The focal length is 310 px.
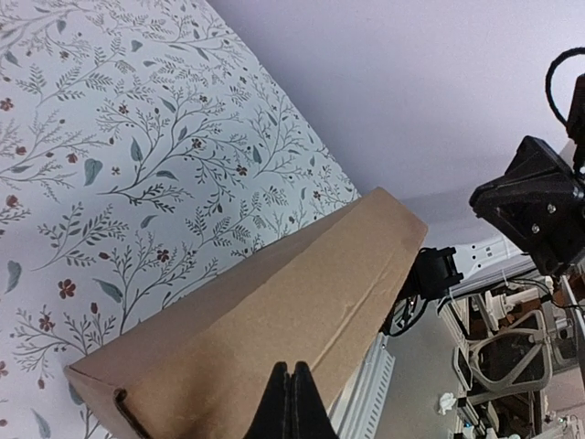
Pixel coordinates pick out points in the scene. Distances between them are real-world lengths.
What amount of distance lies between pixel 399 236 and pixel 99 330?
0.26 meters

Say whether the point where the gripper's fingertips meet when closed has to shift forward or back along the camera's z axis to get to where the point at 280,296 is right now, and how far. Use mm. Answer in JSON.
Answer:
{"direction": "forward", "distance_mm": 46}

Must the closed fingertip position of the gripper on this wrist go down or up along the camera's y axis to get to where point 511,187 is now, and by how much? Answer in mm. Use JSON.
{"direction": "up", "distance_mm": 71}

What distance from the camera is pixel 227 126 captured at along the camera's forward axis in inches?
17.49

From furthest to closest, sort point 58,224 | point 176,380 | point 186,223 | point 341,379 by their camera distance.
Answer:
point 186,223 → point 58,224 → point 341,379 → point 176,380

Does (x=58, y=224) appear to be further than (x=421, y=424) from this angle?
No

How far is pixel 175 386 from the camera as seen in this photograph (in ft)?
0.29

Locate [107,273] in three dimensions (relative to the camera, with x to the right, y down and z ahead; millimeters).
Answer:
(-165, 52, 246)

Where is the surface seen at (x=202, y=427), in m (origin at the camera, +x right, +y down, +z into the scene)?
(-0.029, 0.071, 0.085)

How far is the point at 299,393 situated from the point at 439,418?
28.59 inches

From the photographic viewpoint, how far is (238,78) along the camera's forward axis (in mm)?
520

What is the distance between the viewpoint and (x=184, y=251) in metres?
0.32

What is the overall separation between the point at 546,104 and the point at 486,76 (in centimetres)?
14.6

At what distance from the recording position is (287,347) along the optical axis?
12.3 centimetres

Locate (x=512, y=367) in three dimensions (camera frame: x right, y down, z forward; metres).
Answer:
(1.173, 0.800, 1.218)

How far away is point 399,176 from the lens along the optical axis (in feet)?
2.21

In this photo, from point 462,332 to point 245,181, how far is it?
2.888 ft

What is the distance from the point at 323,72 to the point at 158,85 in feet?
1.23

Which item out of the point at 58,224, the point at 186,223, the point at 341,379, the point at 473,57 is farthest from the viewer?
the point at 473,57

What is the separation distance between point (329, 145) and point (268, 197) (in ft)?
1.02

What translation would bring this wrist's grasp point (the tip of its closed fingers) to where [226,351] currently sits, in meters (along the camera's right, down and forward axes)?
(-0.024, -0.002, 0.015)

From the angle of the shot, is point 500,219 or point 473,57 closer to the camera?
point 500,219

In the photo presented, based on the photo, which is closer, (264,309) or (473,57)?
(264,309)

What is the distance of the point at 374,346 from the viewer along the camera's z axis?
1.583ft

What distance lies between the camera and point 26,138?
222mm

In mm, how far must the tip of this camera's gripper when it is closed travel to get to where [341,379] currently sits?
43

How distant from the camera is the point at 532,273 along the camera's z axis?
615 mm
